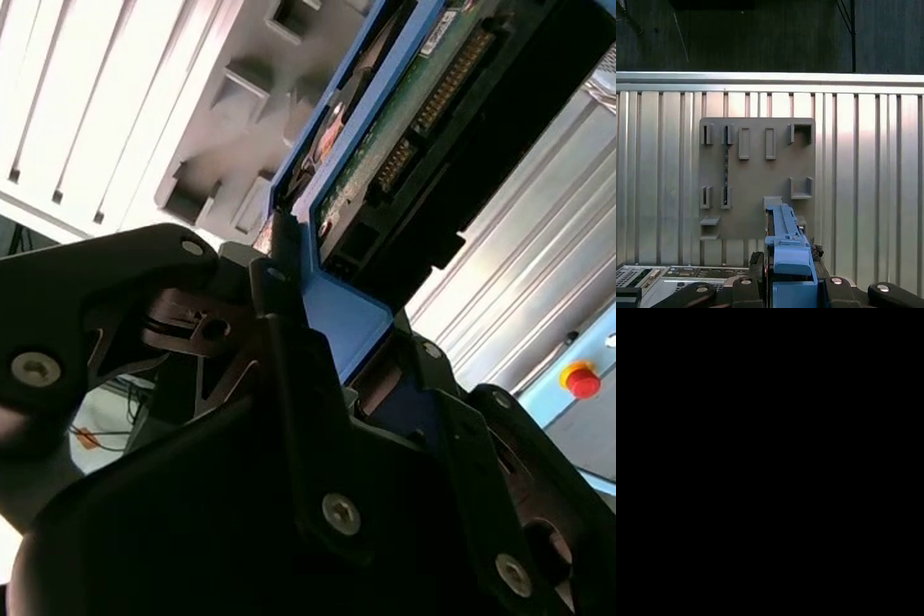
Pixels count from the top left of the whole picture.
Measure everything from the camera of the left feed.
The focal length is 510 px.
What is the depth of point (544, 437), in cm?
11.4
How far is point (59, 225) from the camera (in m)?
0.475
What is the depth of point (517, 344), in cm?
53.9
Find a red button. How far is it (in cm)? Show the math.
Position in the image: (580, 379)
Opposite edges: (571, 363), (588, 398)
Apparent span = √((588 − 571)² + (398 − 363)²) = 39 px
True span ≈ 3.7 cm
Distance = focal length × true span / apparent span = 510 × 3.7 / 39 = 48.4 cm
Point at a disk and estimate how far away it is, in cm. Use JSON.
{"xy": [396, 129], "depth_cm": 12.3}
